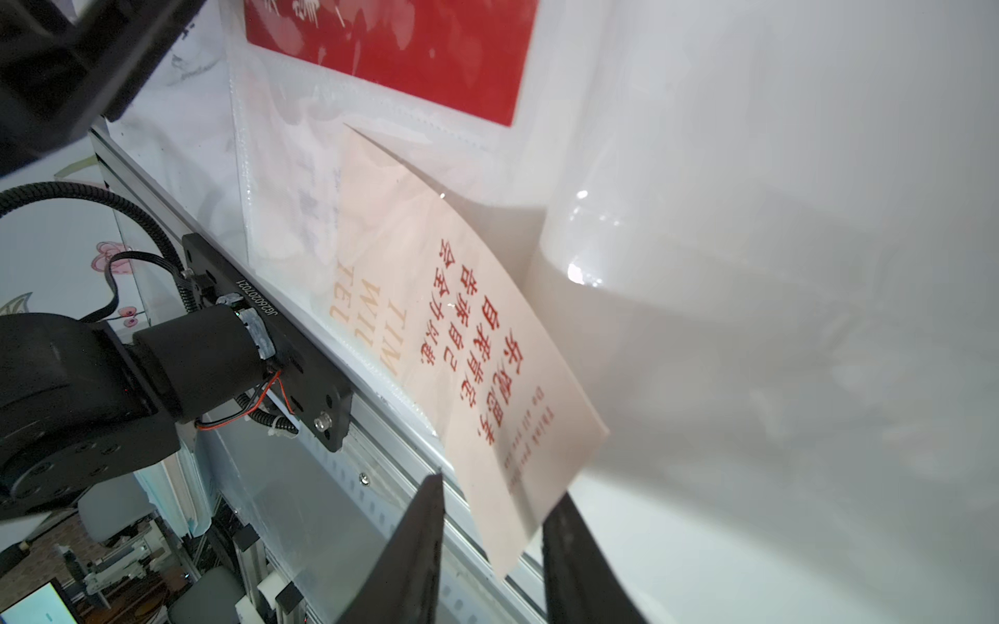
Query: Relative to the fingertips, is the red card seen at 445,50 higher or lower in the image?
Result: higher
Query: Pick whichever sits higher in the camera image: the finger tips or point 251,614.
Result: the finger tips
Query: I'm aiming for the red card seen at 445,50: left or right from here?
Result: left
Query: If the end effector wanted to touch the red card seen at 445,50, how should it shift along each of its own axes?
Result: left: 13 mm, up: 103 mm, forward: 57 mm
